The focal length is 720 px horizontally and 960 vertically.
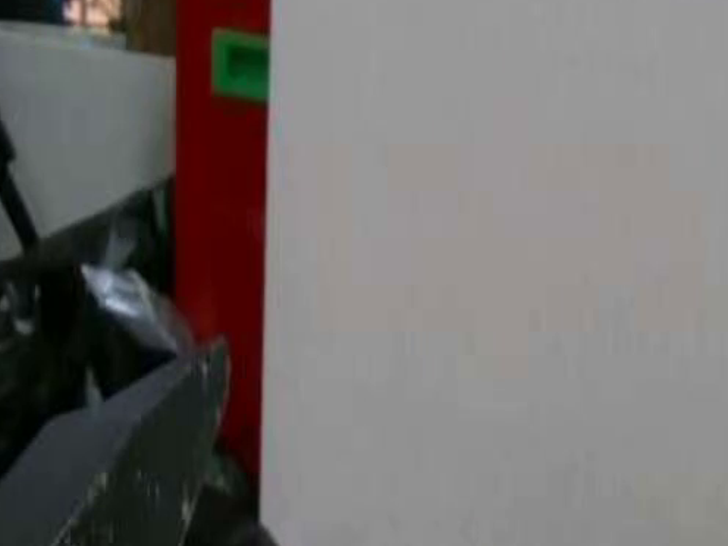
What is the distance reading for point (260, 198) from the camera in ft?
2.04

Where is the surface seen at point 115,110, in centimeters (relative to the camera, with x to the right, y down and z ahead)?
(-23.9, -11.8, 75.2)

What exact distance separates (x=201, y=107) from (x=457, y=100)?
29.8 cm

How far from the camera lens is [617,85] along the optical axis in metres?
0.37

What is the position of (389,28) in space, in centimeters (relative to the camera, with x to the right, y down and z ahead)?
(1.7, -10.2, 41.3)

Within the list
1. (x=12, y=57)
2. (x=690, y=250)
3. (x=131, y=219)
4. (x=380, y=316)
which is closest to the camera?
(x=690, y=250)

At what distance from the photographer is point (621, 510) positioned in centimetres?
39.7

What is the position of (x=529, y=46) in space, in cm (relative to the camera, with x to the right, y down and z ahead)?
(9.0, -9.1, 38.4)

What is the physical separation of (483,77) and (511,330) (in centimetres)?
10.8

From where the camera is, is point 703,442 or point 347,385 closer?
point 703,442

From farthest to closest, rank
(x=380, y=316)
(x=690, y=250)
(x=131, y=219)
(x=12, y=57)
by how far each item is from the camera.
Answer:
1. (x=12, y=57)
2. (x=131, y=219)
3. (x=380, y=316)
4. (x=690, y=250)

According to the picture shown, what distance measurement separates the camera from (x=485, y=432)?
16.67 inches

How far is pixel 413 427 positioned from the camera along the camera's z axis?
442 mm

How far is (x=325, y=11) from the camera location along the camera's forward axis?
0.43 m

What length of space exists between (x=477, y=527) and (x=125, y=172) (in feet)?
1.57

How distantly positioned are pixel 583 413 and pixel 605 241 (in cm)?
7.6

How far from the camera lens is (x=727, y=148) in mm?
350

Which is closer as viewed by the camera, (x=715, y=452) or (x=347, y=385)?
(x=715, y=452)

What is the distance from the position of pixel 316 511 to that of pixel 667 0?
12.37 inches

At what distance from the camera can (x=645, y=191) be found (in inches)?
14.53

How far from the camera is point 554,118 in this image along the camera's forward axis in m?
0.38

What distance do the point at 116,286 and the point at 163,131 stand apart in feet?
0.49

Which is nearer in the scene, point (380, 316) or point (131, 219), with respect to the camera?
point (380, 316)
